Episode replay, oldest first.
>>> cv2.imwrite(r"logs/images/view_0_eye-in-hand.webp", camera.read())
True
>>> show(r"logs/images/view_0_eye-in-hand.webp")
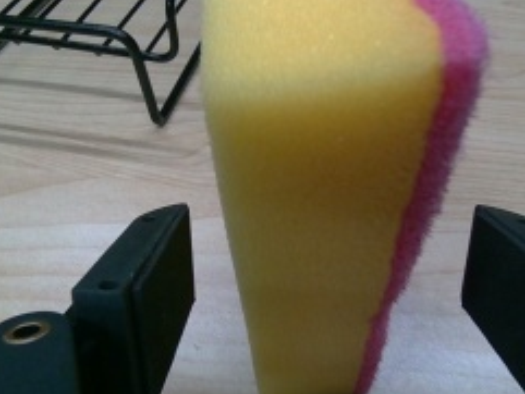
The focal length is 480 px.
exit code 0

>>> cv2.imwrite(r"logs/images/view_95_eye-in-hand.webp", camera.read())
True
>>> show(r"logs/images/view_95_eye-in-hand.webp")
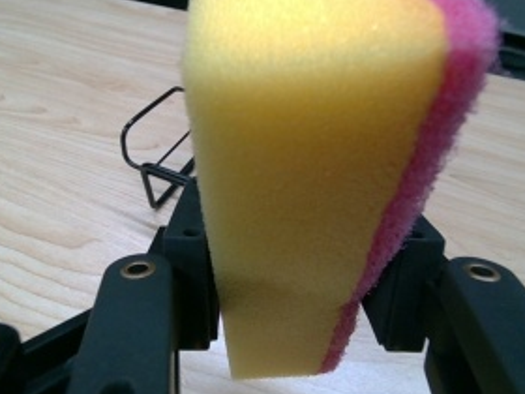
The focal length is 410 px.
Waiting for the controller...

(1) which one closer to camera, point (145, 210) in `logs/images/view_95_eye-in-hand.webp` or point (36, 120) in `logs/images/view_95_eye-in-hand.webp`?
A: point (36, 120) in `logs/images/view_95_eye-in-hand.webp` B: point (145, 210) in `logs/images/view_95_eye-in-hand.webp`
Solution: B
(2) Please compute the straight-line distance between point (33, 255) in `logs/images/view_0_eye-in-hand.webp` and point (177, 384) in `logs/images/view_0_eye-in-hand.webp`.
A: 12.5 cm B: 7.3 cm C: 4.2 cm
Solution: B
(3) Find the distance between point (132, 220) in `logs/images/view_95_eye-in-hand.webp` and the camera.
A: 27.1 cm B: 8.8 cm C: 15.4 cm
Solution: A
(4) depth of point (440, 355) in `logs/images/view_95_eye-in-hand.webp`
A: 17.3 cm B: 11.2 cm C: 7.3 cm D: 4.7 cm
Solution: C
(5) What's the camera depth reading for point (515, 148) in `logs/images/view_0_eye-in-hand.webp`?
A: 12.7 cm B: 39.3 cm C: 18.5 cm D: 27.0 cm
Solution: C
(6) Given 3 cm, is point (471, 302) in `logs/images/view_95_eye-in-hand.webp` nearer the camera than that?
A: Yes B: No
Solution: B
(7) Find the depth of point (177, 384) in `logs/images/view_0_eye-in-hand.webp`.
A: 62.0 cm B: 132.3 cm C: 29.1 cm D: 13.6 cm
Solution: D
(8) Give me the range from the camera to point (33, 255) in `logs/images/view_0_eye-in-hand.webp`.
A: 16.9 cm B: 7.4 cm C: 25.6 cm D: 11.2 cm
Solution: A
